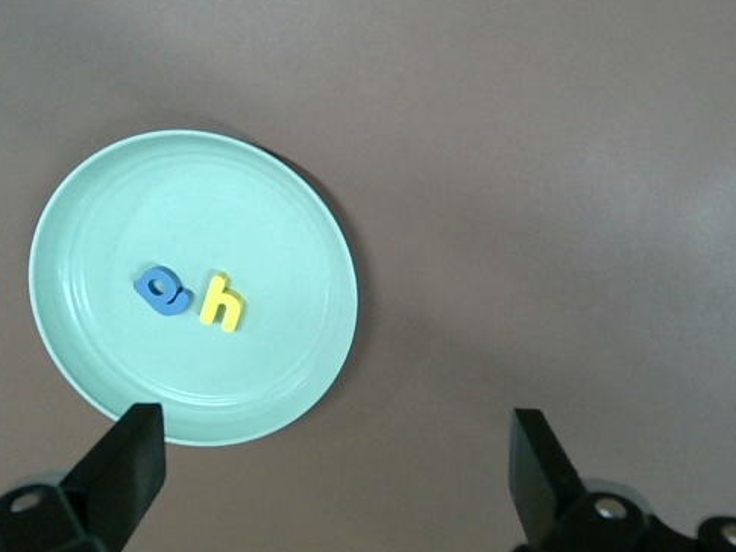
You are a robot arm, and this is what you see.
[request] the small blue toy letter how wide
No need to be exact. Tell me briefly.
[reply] Roughly 34 millimetres.
